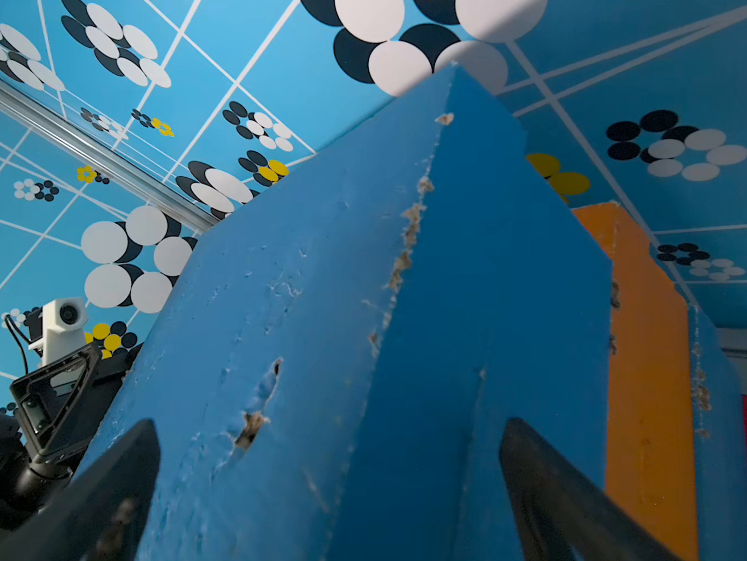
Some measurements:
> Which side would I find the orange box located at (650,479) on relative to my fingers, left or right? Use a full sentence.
Compared with the jaws, the orange box located at (650,479) is off to the right.
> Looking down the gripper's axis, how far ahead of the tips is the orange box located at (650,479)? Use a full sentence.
To be level with the orange box located at (650,479), the gripper must still advance 3.4 cm.
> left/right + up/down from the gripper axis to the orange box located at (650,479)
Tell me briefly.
The gripper should go 13.6 cm right and 6.9 cm down.
